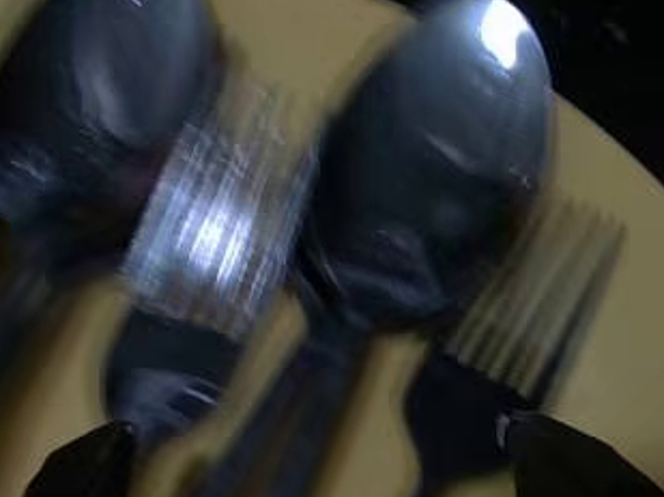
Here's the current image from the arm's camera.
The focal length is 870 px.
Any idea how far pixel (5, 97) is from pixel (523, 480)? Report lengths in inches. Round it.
4 in
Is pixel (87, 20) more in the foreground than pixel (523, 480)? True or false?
false
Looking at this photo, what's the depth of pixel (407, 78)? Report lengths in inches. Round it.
6 in
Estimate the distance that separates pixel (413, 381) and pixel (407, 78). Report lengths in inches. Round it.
2 in
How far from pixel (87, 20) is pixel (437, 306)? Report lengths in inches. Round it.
3 in
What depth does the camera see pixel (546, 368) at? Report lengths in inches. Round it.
6 in
